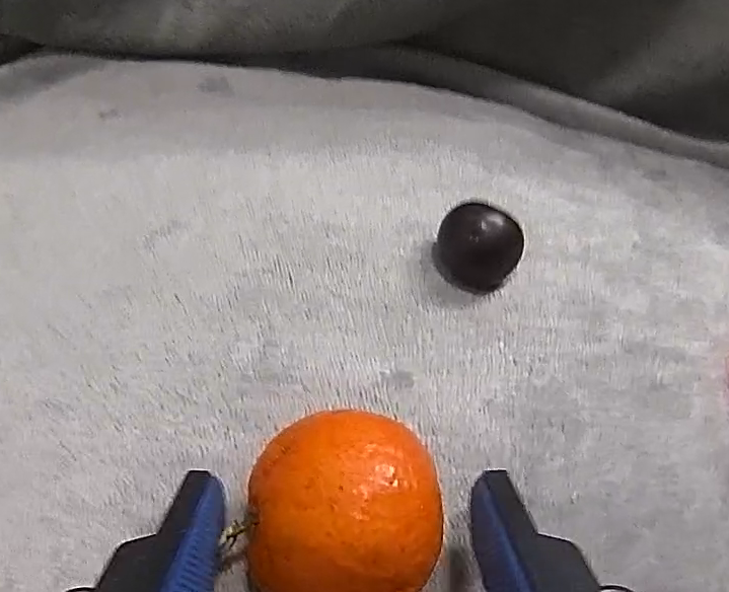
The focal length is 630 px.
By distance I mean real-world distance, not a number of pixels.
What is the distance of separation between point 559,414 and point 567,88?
18.0cm

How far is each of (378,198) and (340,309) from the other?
5.0 centimetres

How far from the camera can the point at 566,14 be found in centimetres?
24.1

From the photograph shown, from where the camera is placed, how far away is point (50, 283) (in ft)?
0.520

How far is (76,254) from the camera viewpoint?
0.548 feet

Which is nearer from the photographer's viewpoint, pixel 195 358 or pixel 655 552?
pixel 655 552

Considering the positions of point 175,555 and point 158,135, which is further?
point 158,135

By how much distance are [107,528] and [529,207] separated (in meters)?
0.164

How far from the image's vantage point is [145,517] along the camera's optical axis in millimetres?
118

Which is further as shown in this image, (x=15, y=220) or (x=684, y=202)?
(x=684, y=202)

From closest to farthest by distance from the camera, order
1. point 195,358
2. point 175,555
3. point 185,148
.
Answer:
point 175,555 → point 195,358 → point 185,148

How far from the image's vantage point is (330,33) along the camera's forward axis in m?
0.240

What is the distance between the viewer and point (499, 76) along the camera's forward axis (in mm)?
261

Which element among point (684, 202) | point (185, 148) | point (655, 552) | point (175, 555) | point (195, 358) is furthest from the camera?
point (684, 202)

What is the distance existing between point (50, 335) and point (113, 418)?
3.3cm

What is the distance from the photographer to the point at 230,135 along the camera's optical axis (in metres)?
0.216

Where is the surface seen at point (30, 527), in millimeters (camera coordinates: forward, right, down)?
(111, -70, 48)

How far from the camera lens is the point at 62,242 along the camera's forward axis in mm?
170

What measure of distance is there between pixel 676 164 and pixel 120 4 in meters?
0.252

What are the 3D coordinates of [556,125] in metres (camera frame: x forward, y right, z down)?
(0.256, 0.083, -0.075)

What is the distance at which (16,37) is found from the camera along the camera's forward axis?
0.738ft

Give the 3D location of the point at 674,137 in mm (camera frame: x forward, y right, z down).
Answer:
(265, 148, -77)

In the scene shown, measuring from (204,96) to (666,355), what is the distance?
19.1 cm
